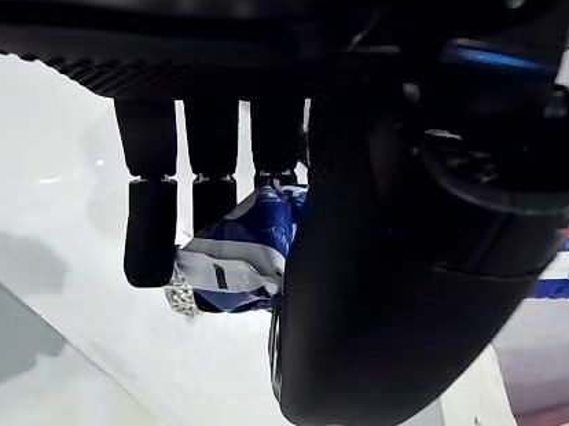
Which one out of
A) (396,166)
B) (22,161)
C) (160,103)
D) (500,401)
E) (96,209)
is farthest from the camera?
(500,401)

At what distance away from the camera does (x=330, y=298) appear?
0.065m

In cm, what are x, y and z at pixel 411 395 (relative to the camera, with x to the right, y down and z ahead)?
(2.2, 3.2, 7.3)

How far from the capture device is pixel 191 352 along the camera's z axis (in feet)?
1.129

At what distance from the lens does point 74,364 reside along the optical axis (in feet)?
0.715

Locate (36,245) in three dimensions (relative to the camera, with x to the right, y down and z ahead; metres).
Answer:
(-0.148, 0.019, 0.245)

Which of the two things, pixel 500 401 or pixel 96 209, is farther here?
pixel 500 401

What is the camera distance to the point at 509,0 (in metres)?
0.048

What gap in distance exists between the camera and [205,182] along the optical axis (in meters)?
0.147

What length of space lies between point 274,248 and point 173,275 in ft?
0.172

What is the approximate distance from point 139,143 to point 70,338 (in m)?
0.171

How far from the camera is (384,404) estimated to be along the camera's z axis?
0.075 m

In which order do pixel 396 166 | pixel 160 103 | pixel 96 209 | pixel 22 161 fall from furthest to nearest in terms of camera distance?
pixel 96 209 > pixel 22 161 > pixel 160 103 > pixel 396 166

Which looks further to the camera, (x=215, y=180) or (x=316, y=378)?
(x=215, y=180)

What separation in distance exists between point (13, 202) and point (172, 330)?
0.156 metres

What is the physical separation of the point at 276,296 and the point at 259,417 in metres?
0.300

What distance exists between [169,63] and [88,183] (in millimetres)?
269

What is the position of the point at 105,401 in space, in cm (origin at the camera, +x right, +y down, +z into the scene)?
(-9.6, 10.1, 21.8)

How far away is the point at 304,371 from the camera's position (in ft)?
0.251

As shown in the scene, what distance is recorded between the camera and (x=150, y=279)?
0.146 m

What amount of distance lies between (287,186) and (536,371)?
25.78 inches

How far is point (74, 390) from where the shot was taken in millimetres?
204
